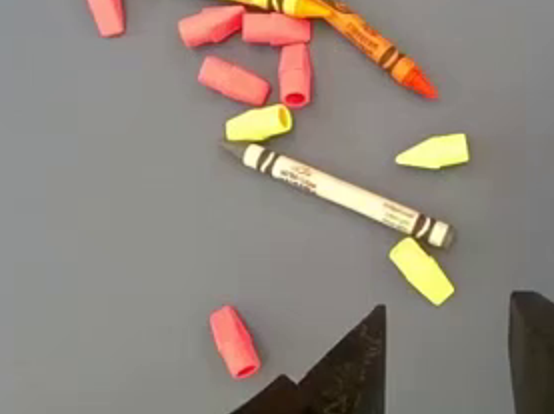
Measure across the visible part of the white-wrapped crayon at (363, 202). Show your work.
True span ≈ 8.3 cm
Opposite edges: (237, 149), (451, 240)
Apparent span = √((451 − 237)² + (240 − 149)²) = 233 px
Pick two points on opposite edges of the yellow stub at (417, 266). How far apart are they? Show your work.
True span ≈ 2.5 cm
Opposite edges: (396, 245), (449, 298)
Apparent span = √((449 − 396)² + (298 − 245)²) = 75 px
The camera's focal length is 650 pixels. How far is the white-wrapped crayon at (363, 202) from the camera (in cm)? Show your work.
Depth = focal length × true span ÷ apparent span = 650 × 8.3 ÷ 233 = 23.2 cm
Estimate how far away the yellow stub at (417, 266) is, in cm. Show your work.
Depth = focal length × true span ÷ apparent span = 650 × 2.5 ÷ 75 = 21.7 cm
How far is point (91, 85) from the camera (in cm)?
24.9
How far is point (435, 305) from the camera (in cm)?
22.4
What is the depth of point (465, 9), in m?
0.238
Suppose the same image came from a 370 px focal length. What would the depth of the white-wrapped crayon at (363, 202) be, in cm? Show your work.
Depth = focal length × true span ÷ apparent span = 370 × 8.3 ÷ 233 = 13.2 cm
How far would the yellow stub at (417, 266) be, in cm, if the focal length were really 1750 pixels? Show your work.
Depth = focal length × true span ÷ apparent span = 1750 × 2.5 ÷ 75 = 58.3 cm
